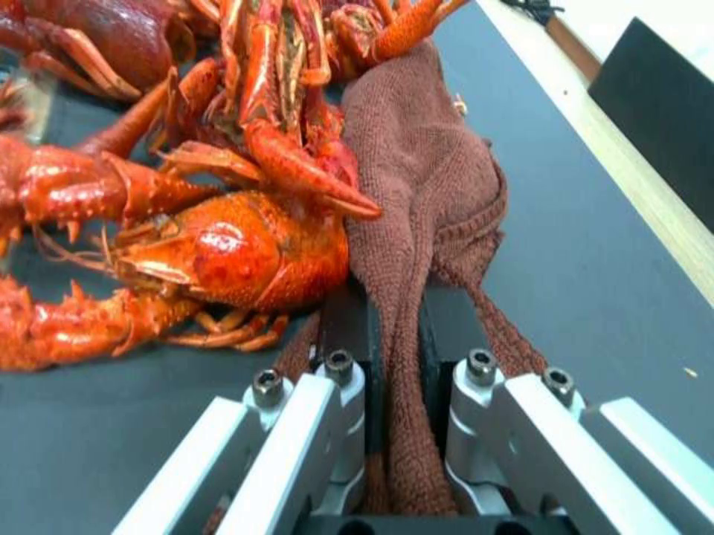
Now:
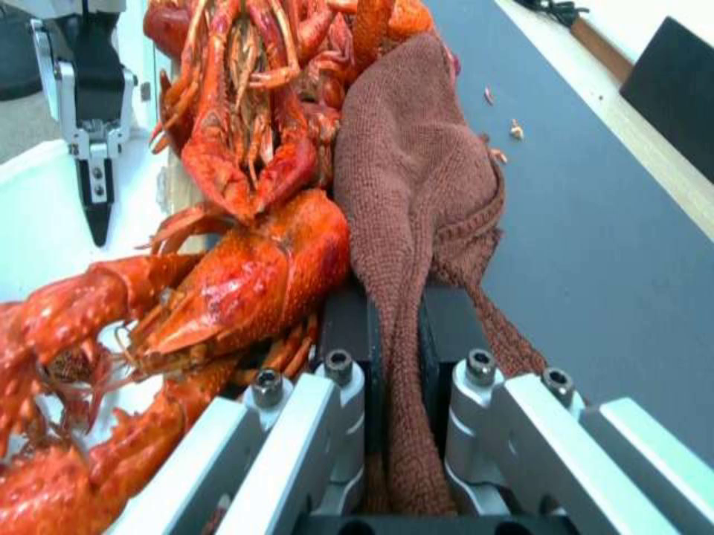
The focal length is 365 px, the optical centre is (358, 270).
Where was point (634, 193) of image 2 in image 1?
[584, 185]
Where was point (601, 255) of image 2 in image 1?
[534, 240]
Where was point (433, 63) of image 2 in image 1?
moved
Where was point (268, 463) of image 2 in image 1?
on the gripper
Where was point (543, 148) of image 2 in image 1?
[489, 130]
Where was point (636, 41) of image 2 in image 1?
[607, 42]
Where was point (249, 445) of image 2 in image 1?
on the gripper
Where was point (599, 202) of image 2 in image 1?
[542, 188]
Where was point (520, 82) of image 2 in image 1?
[477, 65]
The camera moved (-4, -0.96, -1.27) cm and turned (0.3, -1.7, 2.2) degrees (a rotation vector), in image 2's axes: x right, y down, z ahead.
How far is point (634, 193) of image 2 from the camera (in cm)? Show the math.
Same point in image 1: (584, 185)
Lens distortion: small, but non-square pixels can throw off triangulation
Depth by eye ≈ 30.4 cm
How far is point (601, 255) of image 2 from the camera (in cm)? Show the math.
Same point in image 1: (534, 240)
Lens distortion: small
With the camera's turn undone = (534, 240) rotated by (-0.3, 1.7, -2.2) degrees = (546, 234)
Disparity in x = 546 - 601 = -55 px
Pixels from centre = 546 - 358 = 188 px
Depth = (focal length * move right - pixels from centre * move ahead) / disparity = (365 * (-4) - 188 * (-1.27)) / (-55) = (-1460 - (-238.76)) / (-55) = -1221.24 / (-55) = 22.2 cm
